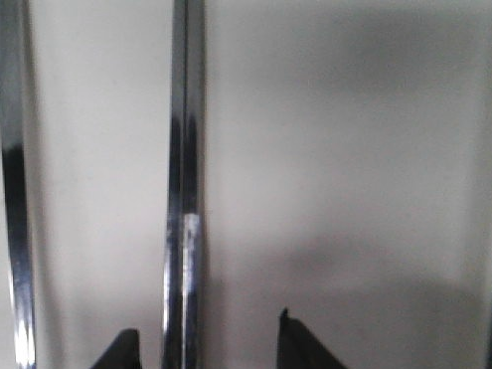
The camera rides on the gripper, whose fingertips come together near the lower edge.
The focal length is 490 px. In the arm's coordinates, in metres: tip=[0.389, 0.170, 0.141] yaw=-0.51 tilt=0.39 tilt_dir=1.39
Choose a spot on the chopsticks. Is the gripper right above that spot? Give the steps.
Chopsticks: at (183, 250)
Where the gripper would land: (225, 336)
Offset right in the picture: about -0.011 m
Offset up in the picture: about 0.026 m
Picture right, in the arm's axes = (cos(yaw), sin(yaw)) = (cos(-0.51), sin(-0.51)) = (0.873, -0.488)
Picture up, in the arm's axes = (-sin(yaw), cos(yaw)) = (0.488, 0.873)
Move = offset right * picture right + offset up * picture up = -0.011 * (0.873, -0.488) + 0.026 * (0.488, 0.873) = (0.003, 0.028) m
Target = tip + move = (0.389, 0.170) + (0.003, 0.028) = (0.392, 0.198) m
Length of the move = sqrt(0.003^2 + 0.028^2) = 0.028 m
Lined up (within 0.02 m)? 0.028 >= 0.02, so no
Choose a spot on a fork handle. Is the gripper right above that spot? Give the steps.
Fork handle: at (14, 220)
Where the gripper would land: (225, 336)
Offset right in the picture: about -0.060 m
Offset up in the picture: about 0.036 m
Picture right, in the arm's axes = (cos(yaw), sin(yaw)) = (cos(-0.51), sin(-0.51)) = (0.873, -0.488)
Picture up, in the arm's axes = (-sin(yaw), cos(yaw)) = (0.488, 0.873)
Move = offset right * picture right + offset up * picture up = -0.060 * (0.873, -0.488) + 0.036 * (0.488, 0.873) = (-0.035, 0.061) m
Target = tip + move = (0.389, 0.170) + (-0.035, 0.061) = (0.354, 0.231) m
Length of the move = sqrt((-0.035)^2 + 0.061^2) = 0.070 m
Lined up (within 0.02 m)? 0.070 >= 0.02, so no
